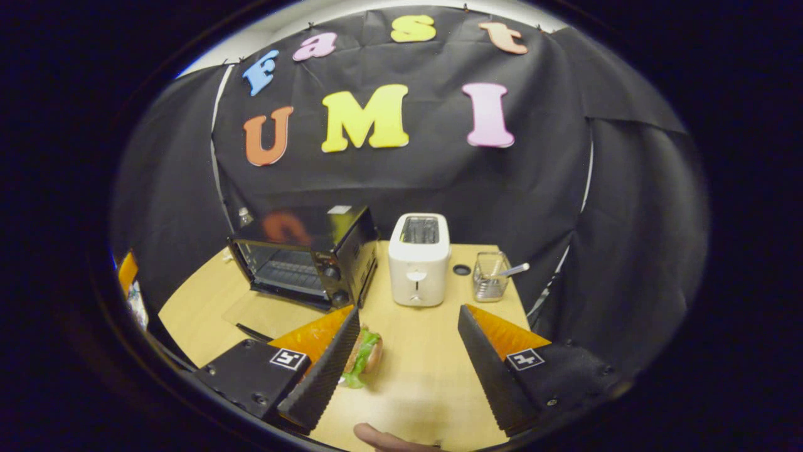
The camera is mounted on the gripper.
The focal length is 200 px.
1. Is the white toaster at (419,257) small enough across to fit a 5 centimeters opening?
no
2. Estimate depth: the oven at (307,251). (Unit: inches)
13.2 inches
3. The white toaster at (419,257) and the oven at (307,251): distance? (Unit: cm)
20.9 centimeters
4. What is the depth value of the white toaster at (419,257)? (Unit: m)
0.378 meters
